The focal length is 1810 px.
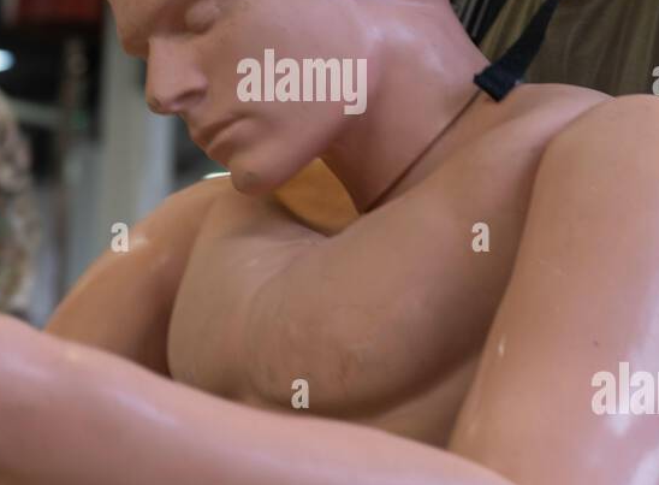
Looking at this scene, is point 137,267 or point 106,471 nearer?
point 106,471

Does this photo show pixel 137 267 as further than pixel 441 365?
Yes

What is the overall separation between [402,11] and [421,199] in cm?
17

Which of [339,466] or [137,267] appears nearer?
[339,466]

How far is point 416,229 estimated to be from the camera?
1458 mm

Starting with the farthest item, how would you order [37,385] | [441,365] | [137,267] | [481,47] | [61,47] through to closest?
1. [61,47]
2. [481,47]
3. [137,267]
4. [441,365]
5. [37,385]

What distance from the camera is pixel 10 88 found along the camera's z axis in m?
20.2

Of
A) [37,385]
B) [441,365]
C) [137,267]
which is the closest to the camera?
[37,385]

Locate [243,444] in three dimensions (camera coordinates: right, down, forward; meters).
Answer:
(-0.06, 0.13, 1.18)

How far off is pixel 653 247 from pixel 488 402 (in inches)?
6.5

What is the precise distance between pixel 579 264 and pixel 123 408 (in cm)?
36

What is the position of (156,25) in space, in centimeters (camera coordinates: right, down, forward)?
(-14, -18, 148)

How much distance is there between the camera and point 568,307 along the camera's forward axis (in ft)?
4.31

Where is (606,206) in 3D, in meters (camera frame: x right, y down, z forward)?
(0.20, -0.03, 1.34)

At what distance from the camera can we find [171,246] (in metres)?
1.72

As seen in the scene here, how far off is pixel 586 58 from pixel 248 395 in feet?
2.24

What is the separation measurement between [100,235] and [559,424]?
46.4ft

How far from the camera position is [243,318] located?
151 cm

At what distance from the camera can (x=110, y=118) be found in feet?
41.5

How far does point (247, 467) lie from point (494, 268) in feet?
1.14

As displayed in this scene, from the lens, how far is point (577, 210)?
4.43 feet

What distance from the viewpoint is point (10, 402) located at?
1146 mm

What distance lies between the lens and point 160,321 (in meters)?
1.71
